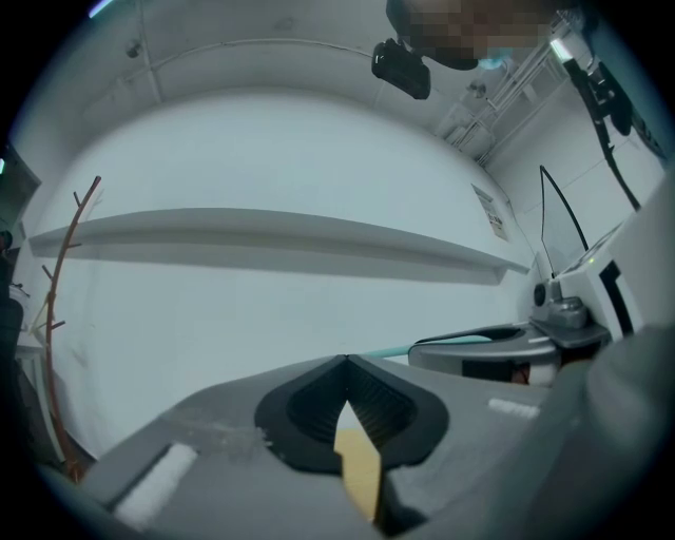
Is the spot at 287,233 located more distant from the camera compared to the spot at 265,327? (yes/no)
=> yes
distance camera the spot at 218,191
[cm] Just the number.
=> 44.3
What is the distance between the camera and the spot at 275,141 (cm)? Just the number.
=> 58.8
